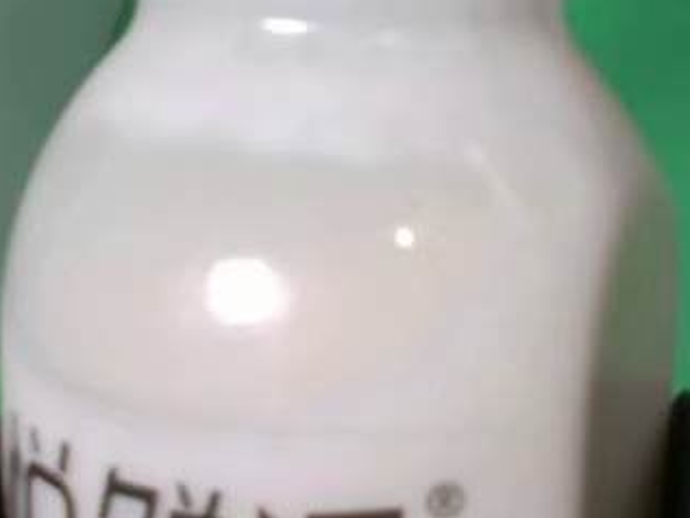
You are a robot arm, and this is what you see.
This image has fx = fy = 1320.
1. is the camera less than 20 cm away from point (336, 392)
Yes.
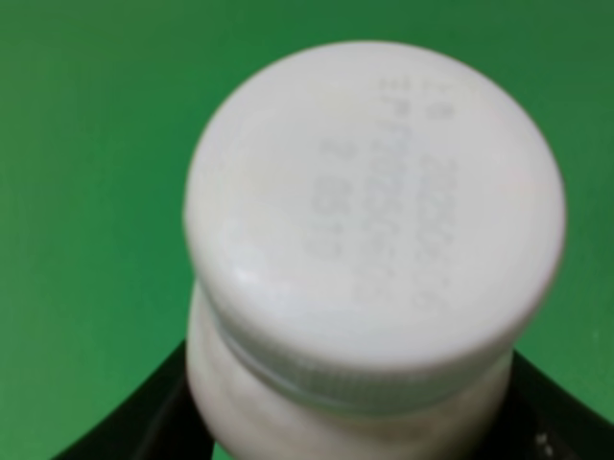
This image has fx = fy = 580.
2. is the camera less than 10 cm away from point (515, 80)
No.
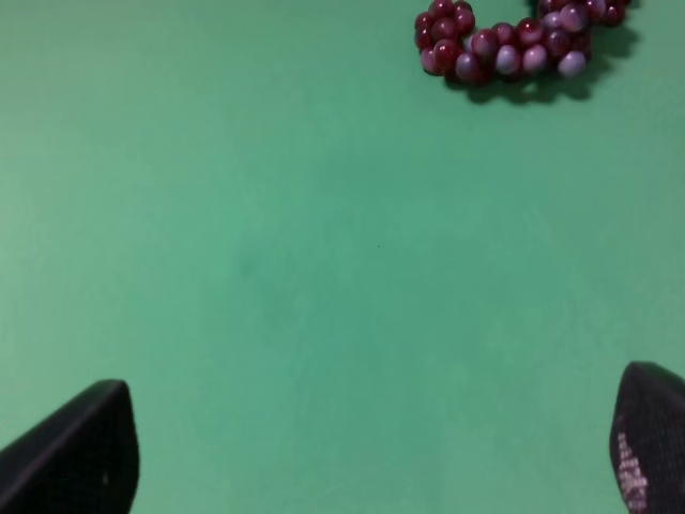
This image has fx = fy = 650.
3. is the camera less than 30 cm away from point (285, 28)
No.
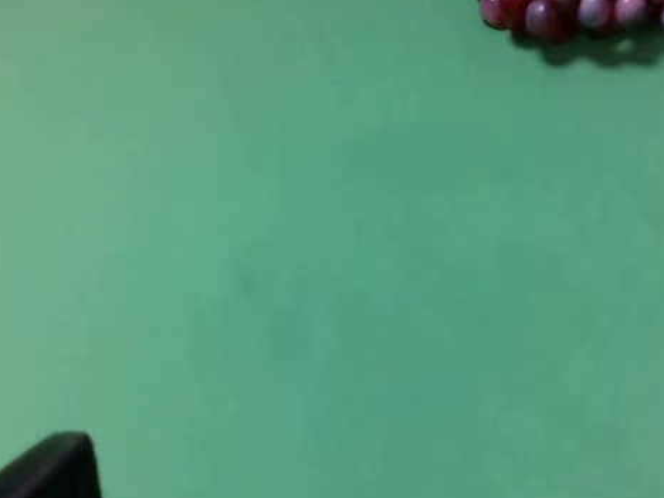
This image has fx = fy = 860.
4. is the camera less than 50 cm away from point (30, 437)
Yes.
